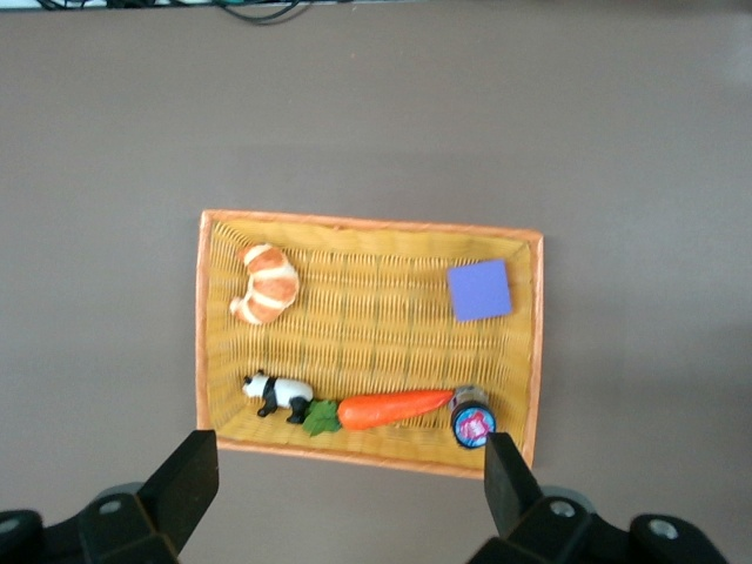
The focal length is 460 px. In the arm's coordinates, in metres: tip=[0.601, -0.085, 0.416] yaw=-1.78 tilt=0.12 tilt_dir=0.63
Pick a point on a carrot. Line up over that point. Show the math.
Carrot: pixel (358, 411)
Spot straight below the gripper: (402, 333)
Offset right in the image ≈ -0.053 m
Offset up in the image ≈ -0.091 m
Image right, in the arm's axes = (cos(yaw), sin(yaw)) = (cos(-1.78), sin(-1.78)) = (-0.208, -0.978)
Image up, in the arm's axes = (-sin(yaw), cos(yaw)) = (0.978, -0.208)
Move = offset right × image right + offset up × image up = -0.053 × (-0.208, -0.978) + (-0.091) × (0.978, -0.208) = (-0.078, 0.071) m
Target = tip + move = (0.601, -0.085) + (-0.078, 0.071) = (0.523, -0.014) m
Distance to move = √((-0.078)² + 0.071²) = 0.105 m
Lined up to begin with (within 0.02 m)? 0.105 ≥ 0.02, so no
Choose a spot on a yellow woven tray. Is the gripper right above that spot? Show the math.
Yellow woven tray: pixel (369, 328)
Spot straight below the gripper: (402, 333)
Offset right in the image ≈ -0.041 m
Offset up in the image ≈ 0.007 m
Image right, in the arm's axes = (cos(yaw), sin(yaw)) = (cos(-1.78), sin(-1.78)) = (-0.208, -0.978)
Image up, in the arm's axes = (-sin(yaw), cos(yaw)) = (0.978, -0.208)
Move = offset right × image right + offset up × image up = -0.041 × (-0.208, -0.978) + 0.007 × (0.978, -0.208) = (0.015, 0.039) m
Target = tip + move = (0.601, -0.085) + (0.015, 0.039) = (0.616, -0.046) m
Distance to move = √(0.015² + 0.039²) = 0.042 m
Lined up (within 0.02 m)? 0.042 ≥ 0.02, so no
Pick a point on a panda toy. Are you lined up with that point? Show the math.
Panda toy: pixel (280, 393)
Spot straight below the gripper: (402, 333)
Offset right in the image ≈ -0.150 m
Offset up in the image ≈ -0.069 m
Image right, in the arm's axes = (cos(yaw), sin(yaw)) = (cos(-1.78), sin(-1.78)) = (-0.208, -0.978)
Image up, in the arm's axes = (-sin(yaw), cos(yaw)) = (0.978, -0.208)
Move = offset right × image right + offset up × image up = -0.150 × (-0.208, -0.978) + (-0.069) × (0.978, -0.208) = (-0.036, 0.161) m
Target = tip + move = (0.601, -0.085) + (-0.036, 0.161) = (0.565, 0.076) m
Distance to move = √((-0.036)² + 0.161²) = 0.165 m
Lined up (within 0.02 m)? 0.165 ≥ 0.02, so no
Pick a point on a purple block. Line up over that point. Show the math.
Purple block: pixel (478, 287)
Spot straight below the gripper: (402, 333)
Offset right in the image ≈ 0.089 m
Offset up in the image ≈ 0.058 m
Image right, in the arm's axes = (cos(yaw), sin(yaw)) = (cos(-1.78), sin(-1.78)) = (-0.208, -0.978)
Image up, in the arm's axes = (-sin(yaw), cos(yaw)) = (0.978, -0.208)
Move = offset right × image right + offset up × image up = 0.089 × (-0.208, -0.978) + 0.058 × (0.978, -0.208) = (0.038, -0.099) m
Target = tip + move = (0.601, -0.085) + (0.038, -0.099) = (0.639, -0.184) m
Distance to move = √(0.038² + (-0.099)²) = 0.106 m
Lined up to begin with (within 0.02 m)? 0.106 ≥ 0.02, so no
